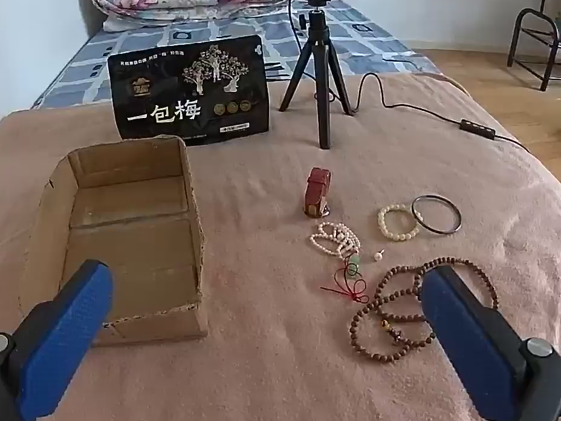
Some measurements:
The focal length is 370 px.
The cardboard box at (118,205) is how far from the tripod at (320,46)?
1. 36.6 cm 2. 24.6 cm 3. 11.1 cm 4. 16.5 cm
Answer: 1. 36.6 cm
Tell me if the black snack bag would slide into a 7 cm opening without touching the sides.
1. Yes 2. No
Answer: 2. No
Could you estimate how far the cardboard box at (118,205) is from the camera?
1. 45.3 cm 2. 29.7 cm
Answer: 1. 45.3 cm
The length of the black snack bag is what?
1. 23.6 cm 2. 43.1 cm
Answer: 1. 23.6 cm
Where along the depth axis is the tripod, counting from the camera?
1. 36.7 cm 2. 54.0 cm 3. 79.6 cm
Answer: 2. 54.0 cm
